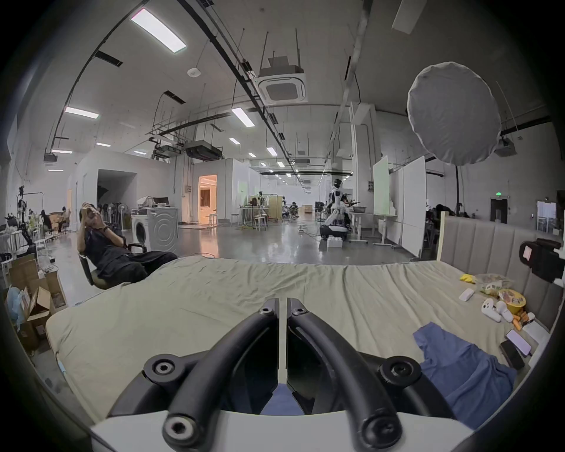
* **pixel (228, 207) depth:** 22.8ft
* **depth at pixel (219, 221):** 23.2ft
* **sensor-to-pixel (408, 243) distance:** 8.8ft
